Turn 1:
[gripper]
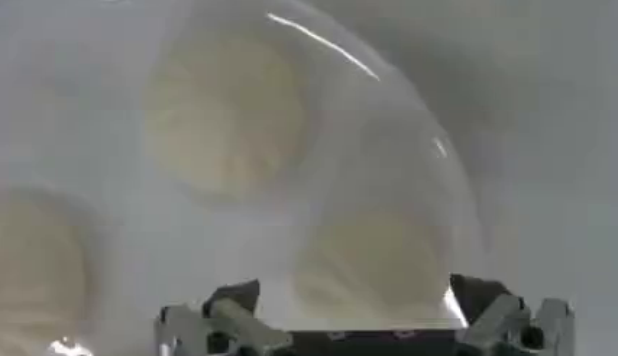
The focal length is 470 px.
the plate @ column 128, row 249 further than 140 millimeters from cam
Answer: Yes
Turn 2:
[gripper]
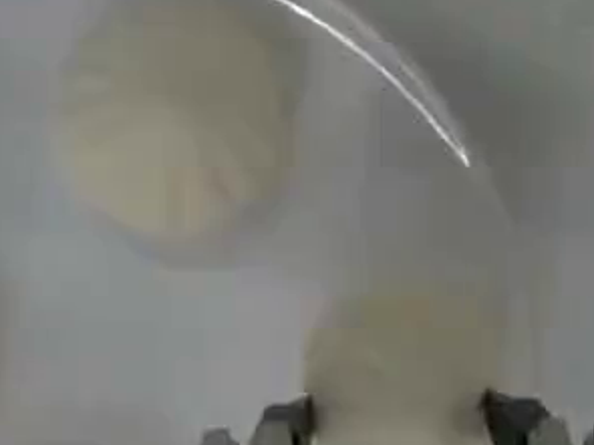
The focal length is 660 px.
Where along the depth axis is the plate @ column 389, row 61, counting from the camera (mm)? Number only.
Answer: 258
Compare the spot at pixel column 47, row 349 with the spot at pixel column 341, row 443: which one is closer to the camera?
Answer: spot at pixel column 341, row 443
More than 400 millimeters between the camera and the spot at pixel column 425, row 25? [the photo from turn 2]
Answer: No
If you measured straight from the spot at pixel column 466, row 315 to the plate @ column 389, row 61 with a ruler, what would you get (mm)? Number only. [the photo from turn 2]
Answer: 105
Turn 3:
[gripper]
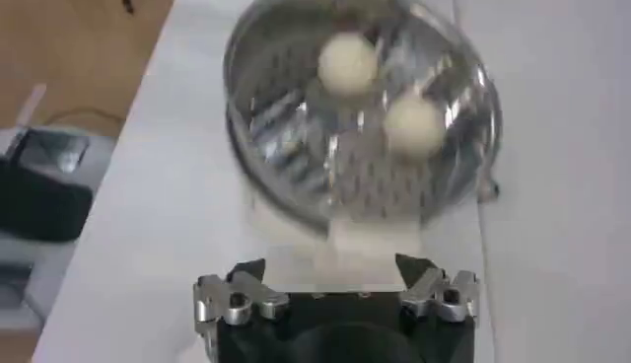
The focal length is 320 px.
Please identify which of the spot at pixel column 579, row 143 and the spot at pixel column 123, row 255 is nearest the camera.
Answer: spot at pixel column 123, row 255
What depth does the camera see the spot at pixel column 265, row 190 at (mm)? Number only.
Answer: 326
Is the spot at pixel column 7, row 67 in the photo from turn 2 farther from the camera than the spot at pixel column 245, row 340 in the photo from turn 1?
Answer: Yes
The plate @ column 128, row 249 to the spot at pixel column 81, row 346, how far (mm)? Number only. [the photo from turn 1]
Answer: 52
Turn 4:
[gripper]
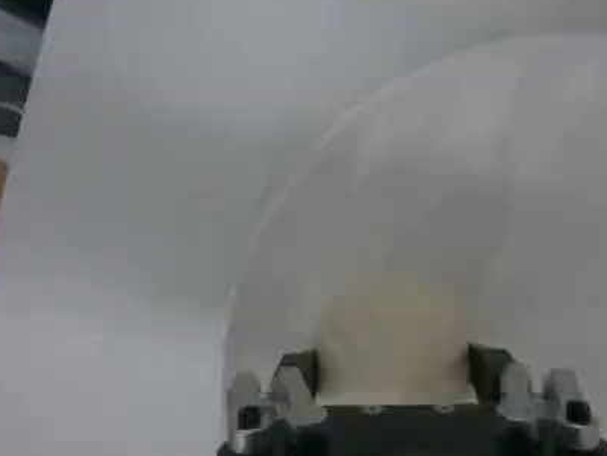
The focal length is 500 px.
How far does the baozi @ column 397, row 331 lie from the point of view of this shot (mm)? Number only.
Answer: 193
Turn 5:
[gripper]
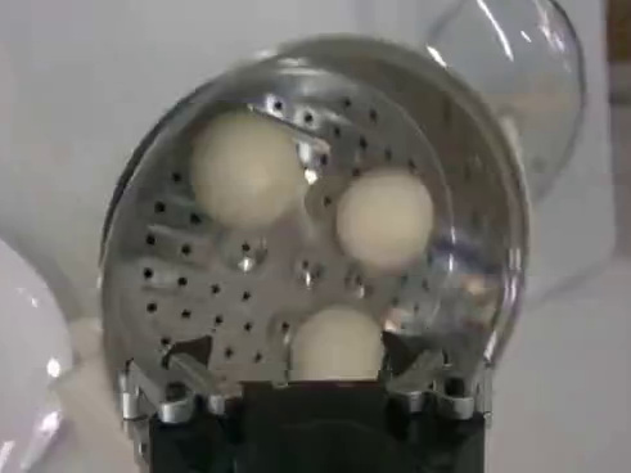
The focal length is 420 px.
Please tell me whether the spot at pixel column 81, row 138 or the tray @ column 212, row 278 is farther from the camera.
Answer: spot at pixel column 81, row 138
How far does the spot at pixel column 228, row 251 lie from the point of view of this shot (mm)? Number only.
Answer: 304
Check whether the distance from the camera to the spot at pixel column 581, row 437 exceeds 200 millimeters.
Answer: Yes
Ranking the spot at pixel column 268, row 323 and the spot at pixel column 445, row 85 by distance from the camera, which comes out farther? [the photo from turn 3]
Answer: spot at pixel column 445, row 85
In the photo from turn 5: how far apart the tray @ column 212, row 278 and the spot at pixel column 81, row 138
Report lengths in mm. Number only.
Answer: 199
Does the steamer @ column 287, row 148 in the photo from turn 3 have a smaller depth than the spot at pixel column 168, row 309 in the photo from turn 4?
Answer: No
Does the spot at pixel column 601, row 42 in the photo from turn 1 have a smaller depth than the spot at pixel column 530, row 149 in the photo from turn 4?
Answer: No
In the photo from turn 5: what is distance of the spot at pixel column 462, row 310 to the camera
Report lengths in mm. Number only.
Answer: 361
